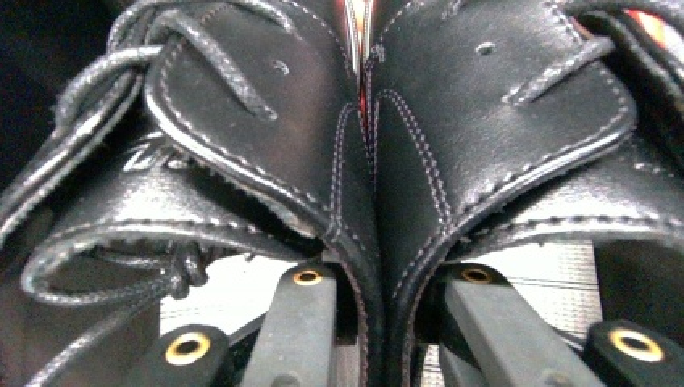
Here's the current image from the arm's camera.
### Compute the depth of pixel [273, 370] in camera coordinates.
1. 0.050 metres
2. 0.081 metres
1. 0.050 metres

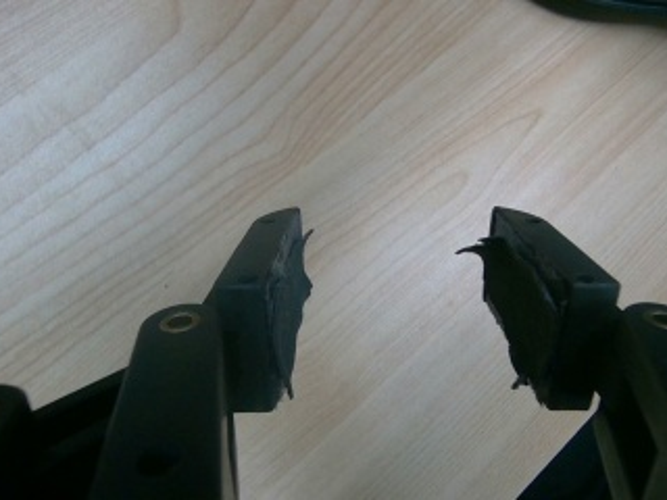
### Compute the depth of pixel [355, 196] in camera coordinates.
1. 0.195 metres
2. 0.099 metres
1. 0.195 metres

